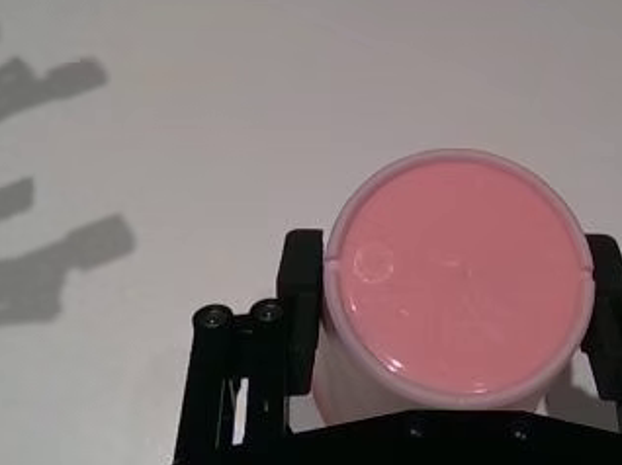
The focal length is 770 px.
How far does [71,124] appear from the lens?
0.295 m

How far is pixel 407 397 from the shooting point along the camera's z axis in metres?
0.142

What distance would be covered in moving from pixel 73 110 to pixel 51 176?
2.8cm

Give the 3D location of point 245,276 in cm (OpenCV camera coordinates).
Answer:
(-2.1, 1.4, 25.9)

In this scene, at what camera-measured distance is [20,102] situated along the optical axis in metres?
0.302

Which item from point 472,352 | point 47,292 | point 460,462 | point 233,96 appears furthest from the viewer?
point 233,96

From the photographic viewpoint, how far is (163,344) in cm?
25.4

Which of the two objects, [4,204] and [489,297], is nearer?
[489,297]

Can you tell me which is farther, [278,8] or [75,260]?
[278,8]

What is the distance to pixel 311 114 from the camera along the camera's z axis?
280mm

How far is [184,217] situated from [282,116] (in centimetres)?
5.1

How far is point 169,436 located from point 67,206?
0.091 m

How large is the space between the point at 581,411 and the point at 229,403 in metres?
0.132

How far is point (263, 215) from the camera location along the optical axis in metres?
0.267

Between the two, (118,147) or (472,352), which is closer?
(472,352)

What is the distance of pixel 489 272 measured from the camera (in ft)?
0.487

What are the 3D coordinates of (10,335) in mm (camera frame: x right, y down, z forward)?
(-96, 32, 264)

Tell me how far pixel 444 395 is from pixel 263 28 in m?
0.197

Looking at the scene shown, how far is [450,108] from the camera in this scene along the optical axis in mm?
272

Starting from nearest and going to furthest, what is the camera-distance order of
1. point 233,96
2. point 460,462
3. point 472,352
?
point 460,462 < point 472,352 < point 233,96

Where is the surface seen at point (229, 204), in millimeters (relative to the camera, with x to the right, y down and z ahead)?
(-27, -10, 271)

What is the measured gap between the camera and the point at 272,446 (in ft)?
0.389
